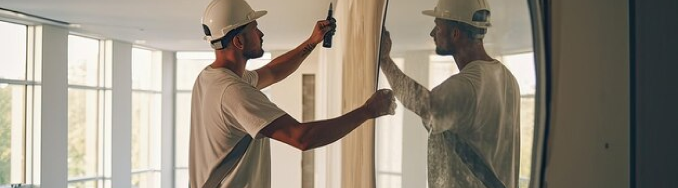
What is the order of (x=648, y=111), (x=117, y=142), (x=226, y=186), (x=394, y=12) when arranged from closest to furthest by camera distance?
(x=648, y=111) → (x=394, y=12) → (x=226, y=186) → (x=117, y=142)

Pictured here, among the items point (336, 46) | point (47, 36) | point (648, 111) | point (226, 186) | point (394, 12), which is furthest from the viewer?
point (47, 36)

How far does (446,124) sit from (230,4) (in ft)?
2.05

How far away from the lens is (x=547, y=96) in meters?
0.25

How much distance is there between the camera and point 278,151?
9.81m

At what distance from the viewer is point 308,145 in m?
0.71

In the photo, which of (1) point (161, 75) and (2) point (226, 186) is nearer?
(2) point (226, 186)

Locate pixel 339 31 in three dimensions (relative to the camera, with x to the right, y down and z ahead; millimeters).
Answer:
(0, -54, 649)

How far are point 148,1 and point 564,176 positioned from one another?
5605 millimetres

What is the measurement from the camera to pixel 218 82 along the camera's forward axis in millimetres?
956

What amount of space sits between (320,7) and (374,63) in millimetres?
3878

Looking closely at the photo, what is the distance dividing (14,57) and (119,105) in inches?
92.1

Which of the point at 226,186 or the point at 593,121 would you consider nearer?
the point at 593,121

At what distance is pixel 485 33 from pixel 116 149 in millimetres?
9567

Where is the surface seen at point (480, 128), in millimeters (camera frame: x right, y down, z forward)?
(56, 14, 296)

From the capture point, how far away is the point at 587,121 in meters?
0.25

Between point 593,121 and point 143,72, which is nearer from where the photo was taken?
point 593,121

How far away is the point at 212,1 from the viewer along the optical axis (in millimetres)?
994

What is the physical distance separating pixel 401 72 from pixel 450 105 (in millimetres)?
85

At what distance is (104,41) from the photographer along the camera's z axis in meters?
9.22

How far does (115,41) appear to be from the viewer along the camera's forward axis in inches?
365

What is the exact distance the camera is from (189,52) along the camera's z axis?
11.7 m

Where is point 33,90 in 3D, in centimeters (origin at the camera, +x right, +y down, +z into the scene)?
(-301, -3, 738)
